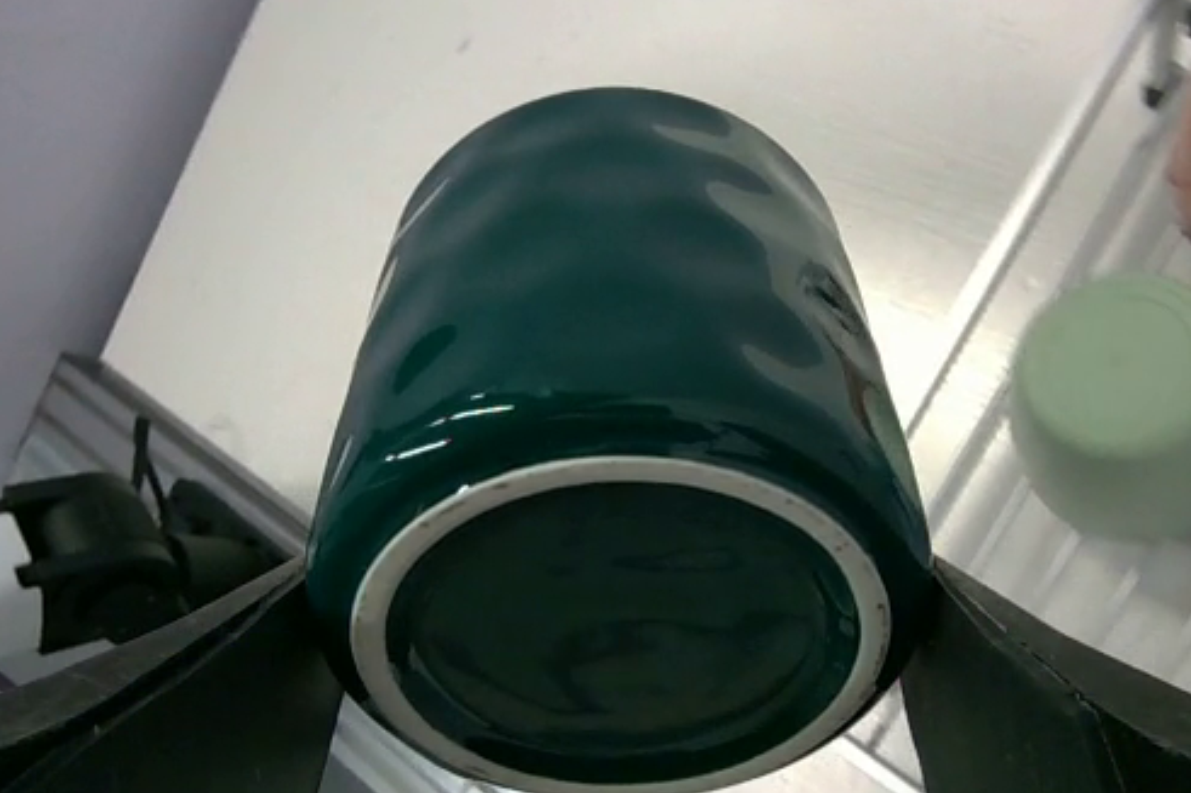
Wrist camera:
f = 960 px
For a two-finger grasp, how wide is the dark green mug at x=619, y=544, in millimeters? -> ~76 mm
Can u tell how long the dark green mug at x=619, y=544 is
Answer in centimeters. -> ~10.8 cm
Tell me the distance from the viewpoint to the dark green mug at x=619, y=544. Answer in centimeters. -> ~11.2 cm
